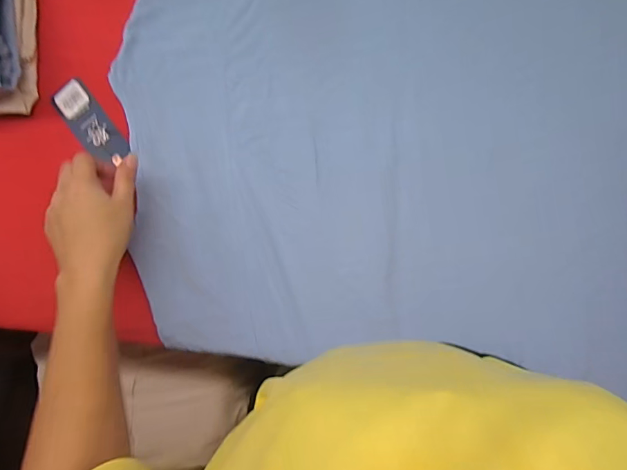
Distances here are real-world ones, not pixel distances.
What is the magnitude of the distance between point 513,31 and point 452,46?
0.06m

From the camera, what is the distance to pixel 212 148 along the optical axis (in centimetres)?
42.3

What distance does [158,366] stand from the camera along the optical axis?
61.7 centimetres

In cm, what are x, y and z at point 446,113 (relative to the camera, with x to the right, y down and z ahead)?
(13.6, -12.6, 41.3)

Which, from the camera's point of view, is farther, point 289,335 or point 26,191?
point 26,191

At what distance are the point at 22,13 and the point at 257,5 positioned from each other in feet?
0.89

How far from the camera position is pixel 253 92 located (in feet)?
1.40

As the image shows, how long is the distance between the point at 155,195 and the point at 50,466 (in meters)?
0.26

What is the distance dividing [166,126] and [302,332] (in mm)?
271

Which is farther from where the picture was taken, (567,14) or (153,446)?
(153,446)

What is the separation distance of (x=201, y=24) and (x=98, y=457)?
0.43 meters

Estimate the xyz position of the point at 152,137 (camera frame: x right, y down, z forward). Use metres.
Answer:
(-0.181, -0.109, 0.426)

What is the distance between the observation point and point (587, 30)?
1.316 feet

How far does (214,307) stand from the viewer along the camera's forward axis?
1.369 ft

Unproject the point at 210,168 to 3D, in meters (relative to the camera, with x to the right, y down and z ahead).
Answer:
(-0.114, -0.072, 0.423)

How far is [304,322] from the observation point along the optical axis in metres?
0.42

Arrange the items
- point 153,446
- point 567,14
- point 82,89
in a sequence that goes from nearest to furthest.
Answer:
point 567,14 < point 82,89 < point 153,446

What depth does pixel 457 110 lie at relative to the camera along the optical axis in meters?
0.41

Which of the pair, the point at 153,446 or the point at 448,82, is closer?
the point at 448,82

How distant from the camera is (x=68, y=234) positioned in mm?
331

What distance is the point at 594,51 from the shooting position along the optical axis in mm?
402

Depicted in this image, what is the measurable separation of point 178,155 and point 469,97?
31.6 centimetres

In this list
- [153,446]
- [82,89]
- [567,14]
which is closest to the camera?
[567,14]
